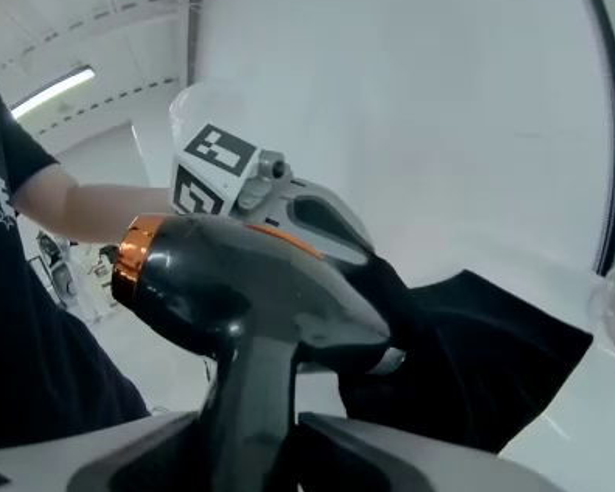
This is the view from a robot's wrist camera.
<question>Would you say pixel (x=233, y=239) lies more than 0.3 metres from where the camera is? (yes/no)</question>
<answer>No</answer>
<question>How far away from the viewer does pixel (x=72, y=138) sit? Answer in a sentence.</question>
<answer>Measured from the camera, pixel (x=72, y=138) is 2.12 metres away.</answer>
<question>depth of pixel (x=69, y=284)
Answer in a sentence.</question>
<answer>From the lens, pixel (x=69, y=284) is about 1.41 metres away.</answer>
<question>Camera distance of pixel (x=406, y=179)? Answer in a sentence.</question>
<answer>The depth of pixel (x=406, y=179) is 0.61 metres.</answer>
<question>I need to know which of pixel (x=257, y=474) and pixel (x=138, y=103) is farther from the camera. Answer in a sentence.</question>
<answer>Measured from the camera, the farther of pixel (x=257, y=474) and pixel (x=138, y=103) is pixel (x=138, y=103).</answer>
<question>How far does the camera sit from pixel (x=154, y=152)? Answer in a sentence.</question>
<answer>The estimated depth of pixel (x=154, y=152) from the camera is 2.90 metres.</answer>
